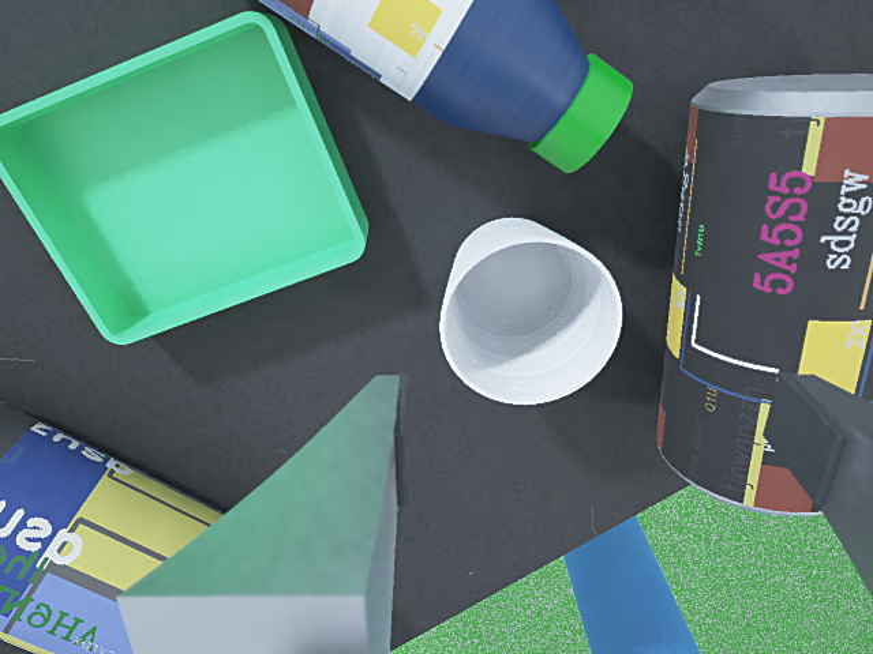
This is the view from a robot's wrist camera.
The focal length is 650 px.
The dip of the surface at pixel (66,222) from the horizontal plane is 89°.
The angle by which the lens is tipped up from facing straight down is 24°.
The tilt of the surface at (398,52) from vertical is 54°.
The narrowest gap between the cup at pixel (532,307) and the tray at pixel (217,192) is 1 inch.
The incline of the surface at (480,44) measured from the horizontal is 2°.
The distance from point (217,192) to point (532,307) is 4 inches.
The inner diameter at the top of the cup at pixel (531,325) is 2 inches.
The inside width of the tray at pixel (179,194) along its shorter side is 3 inches.
